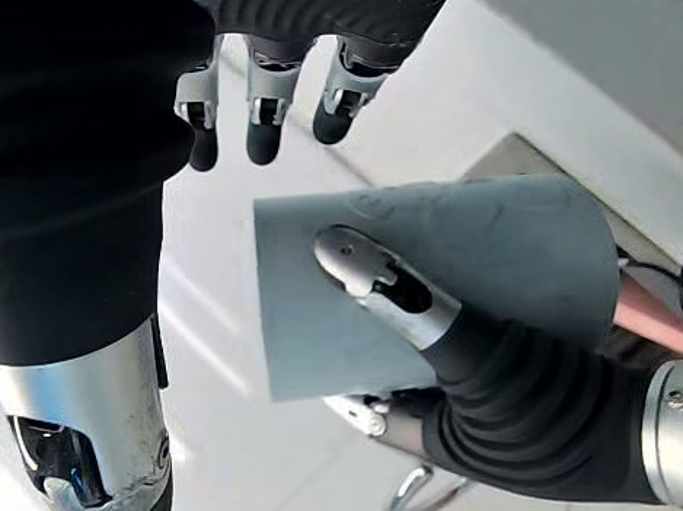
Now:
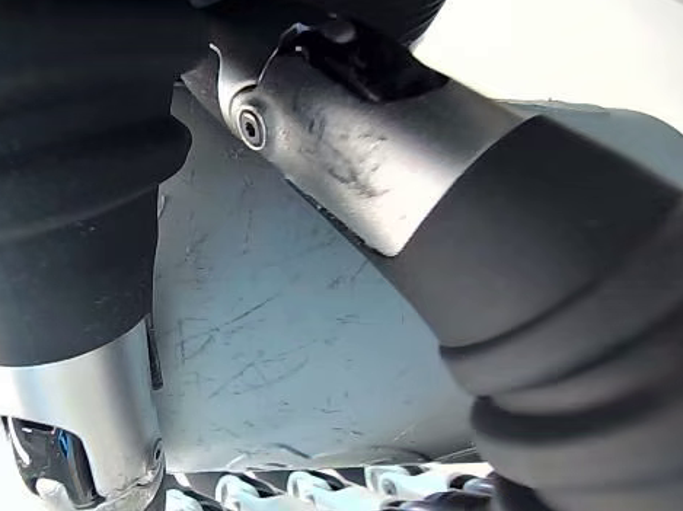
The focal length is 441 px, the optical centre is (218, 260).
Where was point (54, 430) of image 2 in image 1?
on the gripper
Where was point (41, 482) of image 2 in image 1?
on the gripper
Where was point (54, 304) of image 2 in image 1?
on the gripper
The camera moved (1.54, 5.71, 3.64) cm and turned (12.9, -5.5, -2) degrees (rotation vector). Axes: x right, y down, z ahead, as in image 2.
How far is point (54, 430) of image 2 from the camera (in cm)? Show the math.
In image 1: it moves with the camera, so can't triangulate
Depth by eye ≈ 7.1 cm
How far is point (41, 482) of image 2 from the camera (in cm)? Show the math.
In image 1: it moves with the camera, so can't triangulate
Depth by eye ≈ 7.6 cm
